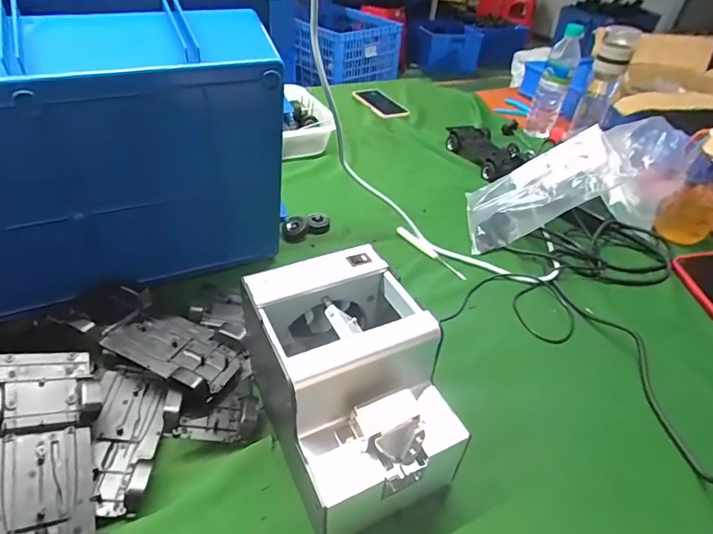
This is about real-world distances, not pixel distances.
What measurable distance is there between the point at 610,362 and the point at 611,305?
121 mm

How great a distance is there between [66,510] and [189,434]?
9.8cm

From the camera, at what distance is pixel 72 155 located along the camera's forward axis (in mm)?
396

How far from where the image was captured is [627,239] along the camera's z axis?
71.3 centimetres

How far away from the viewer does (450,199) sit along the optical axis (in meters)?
0.773

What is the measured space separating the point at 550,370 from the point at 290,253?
0.367 meters

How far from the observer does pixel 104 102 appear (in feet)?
1.234

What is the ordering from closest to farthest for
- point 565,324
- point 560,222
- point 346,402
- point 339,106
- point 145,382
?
point 346,402
point 145,382
point 565,324
point 560,222
point 339,106

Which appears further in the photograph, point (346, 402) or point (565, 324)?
point (565, 324)

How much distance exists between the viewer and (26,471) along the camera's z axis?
1.093ft

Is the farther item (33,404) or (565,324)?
(565,324)

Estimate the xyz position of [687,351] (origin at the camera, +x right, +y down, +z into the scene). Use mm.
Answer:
(397, 101, 535)

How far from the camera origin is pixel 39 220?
1.367ft

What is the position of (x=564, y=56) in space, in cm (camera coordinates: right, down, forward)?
(45.3, -45.8, 97.2)

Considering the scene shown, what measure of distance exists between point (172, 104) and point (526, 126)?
87.3 cm

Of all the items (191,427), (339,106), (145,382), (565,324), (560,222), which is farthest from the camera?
(339,106)

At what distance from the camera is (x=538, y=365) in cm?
51.3

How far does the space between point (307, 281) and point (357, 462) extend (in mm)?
147

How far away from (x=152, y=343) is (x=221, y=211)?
161mm

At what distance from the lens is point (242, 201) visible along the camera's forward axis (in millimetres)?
509

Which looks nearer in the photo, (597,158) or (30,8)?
(30,8)

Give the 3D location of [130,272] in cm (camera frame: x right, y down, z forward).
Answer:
(-25.5, 0.7, 50.4)

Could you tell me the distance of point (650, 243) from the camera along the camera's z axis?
2.292 feet
